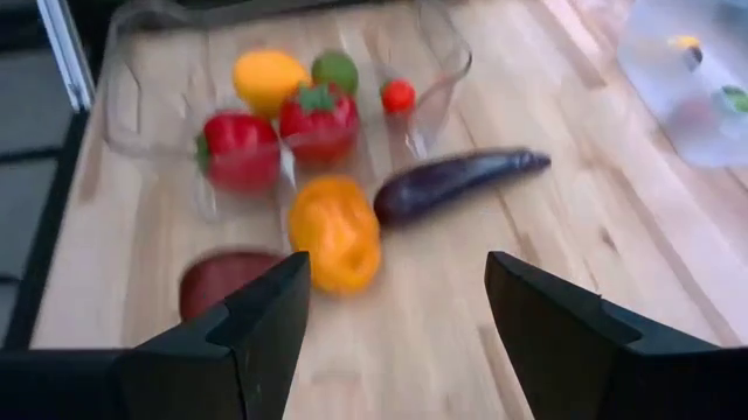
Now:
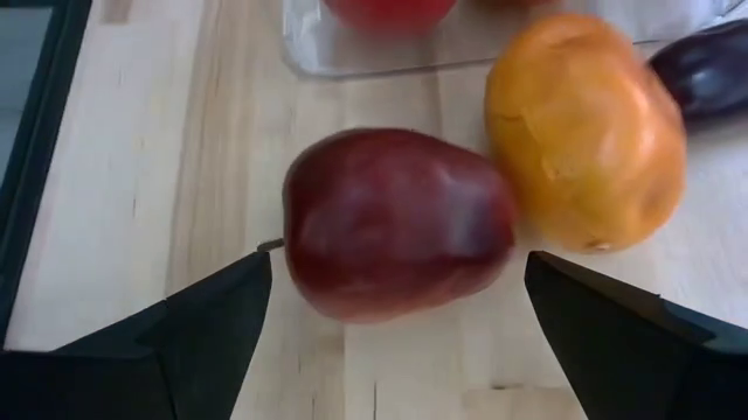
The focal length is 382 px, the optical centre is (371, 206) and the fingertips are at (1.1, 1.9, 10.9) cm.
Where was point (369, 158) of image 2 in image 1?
[217, 269]
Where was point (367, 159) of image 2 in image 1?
[214, 270]
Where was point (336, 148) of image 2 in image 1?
[200, 266]
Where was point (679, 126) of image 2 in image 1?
[369, 228]
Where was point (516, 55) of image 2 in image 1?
[295, 203]
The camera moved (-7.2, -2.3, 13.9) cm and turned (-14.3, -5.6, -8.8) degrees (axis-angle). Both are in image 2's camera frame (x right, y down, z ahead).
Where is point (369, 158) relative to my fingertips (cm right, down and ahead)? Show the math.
Match in image 1: (217, 269)
Lens distortion: small
Corrected for the turn = (217, 269) rotated by (14.3, 5.6, 8.8) degrees = (259, 152)
Disparity in x = 259 - 369 = -110 px
Pixels from centre = 259 - 371 = -112 px
Depth = (focal length × move right - pixels from centre × move ahead) / disparity = (382 × (-7.2) - (-112) × 13.9) / (-110) = (-2750.4 - (-1556.8)) / (-110) = -1193.6 / (-110) = 10.9 cm
Right of the camera = (x - centre x) × depth / focal length = (369 - 371) × 10.9 / 382 = -0.1 cm
Down from the camera = (y - centre y) × depth / focal length = (158 - 206) × 10.9 / 382 = -1.4 cm
From the fingertips = (right, down, depth) - fingertips = (-0.1, -1.4, 10.9) - (1.1, 1.9, 10.9) = (-1.2, -3.3, 0.0) cm
Is that point where the fingertips would close? no
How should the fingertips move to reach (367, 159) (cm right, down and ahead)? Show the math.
Match in image 1: (214, 270)
Lens distortion: small
Corrected for the turn = (214, 270) rotated by (14.3, 5.6, 8.8) degrees = (256, 153)
Disparity in x = 256 - 367 = -111 px
Pixels from centre = 256 - 371 = -115 px
Depth = (focal length × move right - pixels from centre × move ahead) / disparity = (382 × (-7.2) - (-115) × 13.9) / (-111) = (-2750.4 - (-1598.5)) / (-111) = -1151.9 / (-111) = 10.4 cm
Right of the camera = (x - centre x) × depth / focal length = (367 - 371) × 10.4 / 382 = -0.1 cm
Down from the camera = (y - centre y) × depth / focal length = (159 - 206) × 10.4 / 382 = -1.3 cm
From the fingertips = (right, down, depth) - fingertips = (-0.1, -1.3, 10.4) - (1.1, 1.9, 10.9) = (-1.2, -3.2, -0.5) cm
Is that point where the fingertips would close? no
